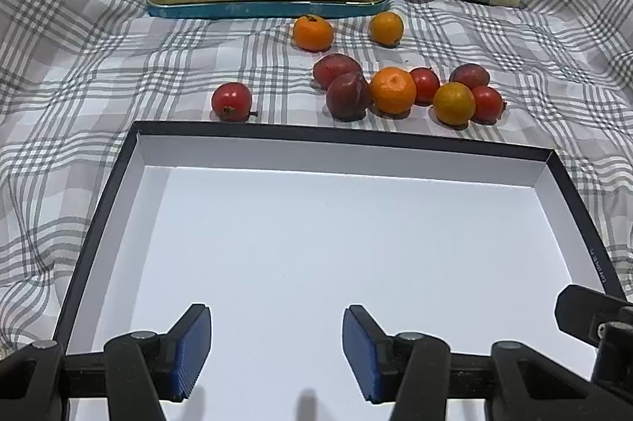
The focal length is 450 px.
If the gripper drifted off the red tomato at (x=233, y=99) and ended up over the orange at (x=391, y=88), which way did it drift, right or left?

Right

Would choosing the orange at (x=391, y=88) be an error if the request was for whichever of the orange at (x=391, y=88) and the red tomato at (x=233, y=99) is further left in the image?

Yes

